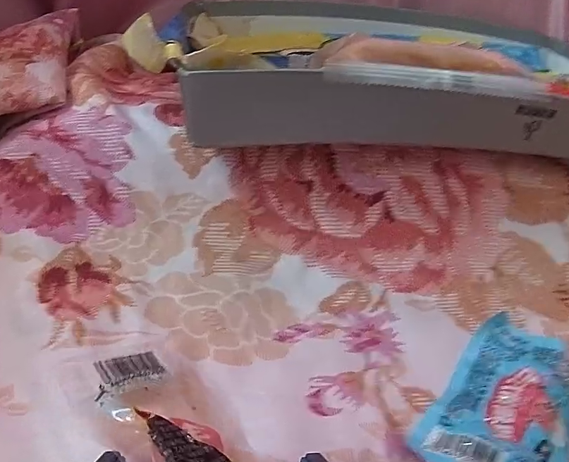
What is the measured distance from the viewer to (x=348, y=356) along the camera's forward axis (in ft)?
0.68

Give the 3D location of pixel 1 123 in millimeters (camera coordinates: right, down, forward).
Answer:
(-154, -67, 261)

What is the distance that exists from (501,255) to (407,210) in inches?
2.20

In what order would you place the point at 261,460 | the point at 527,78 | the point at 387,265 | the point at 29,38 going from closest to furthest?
the point at 261,460 < the point at 527,78 < the point at 387,265 < the point at 29,38

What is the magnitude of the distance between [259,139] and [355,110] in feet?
0.14

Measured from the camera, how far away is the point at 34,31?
0.918ft

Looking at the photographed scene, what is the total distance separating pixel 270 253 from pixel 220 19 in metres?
0.25

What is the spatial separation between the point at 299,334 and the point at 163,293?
62 millimetres

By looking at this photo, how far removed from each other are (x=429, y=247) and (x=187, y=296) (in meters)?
0.12

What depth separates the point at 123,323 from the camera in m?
0.20

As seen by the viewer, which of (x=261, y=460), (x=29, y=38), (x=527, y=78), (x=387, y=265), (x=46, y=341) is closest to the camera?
(x=261, y=460)

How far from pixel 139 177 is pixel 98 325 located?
8.0 centimetres

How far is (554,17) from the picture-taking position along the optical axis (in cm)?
43.0

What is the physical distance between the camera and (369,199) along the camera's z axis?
25.9cm

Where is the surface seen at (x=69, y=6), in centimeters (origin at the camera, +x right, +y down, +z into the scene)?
(-14.9, -17.4, 34.4)

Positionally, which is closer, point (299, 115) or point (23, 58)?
point (299, 115)

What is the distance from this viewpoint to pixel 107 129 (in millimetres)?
251

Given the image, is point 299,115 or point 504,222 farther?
point 504,222

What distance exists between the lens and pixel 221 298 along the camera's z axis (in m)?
0.23

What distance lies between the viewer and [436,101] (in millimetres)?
217

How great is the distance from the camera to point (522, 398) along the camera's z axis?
0.18 m

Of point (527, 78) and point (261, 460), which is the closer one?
point (261, 460)

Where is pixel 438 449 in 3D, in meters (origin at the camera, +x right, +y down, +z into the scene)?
(0.055, 0.072, 0.165)
